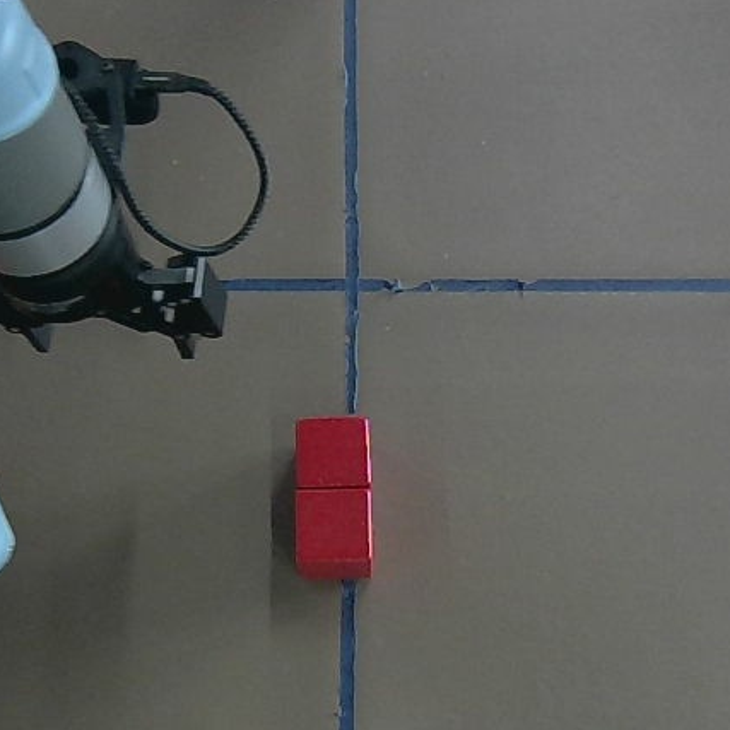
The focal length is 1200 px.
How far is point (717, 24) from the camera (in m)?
0.985
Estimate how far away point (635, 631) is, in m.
0.807
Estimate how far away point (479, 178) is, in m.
0.933
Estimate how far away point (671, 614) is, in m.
0.816
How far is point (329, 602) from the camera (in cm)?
81.5
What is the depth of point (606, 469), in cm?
85.2
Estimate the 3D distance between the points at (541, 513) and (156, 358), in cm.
30.1
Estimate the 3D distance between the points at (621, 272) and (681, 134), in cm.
13.4
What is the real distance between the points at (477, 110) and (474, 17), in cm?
9.1
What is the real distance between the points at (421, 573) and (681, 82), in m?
0.462
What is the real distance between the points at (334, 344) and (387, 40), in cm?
27.5
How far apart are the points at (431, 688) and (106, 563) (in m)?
0.237
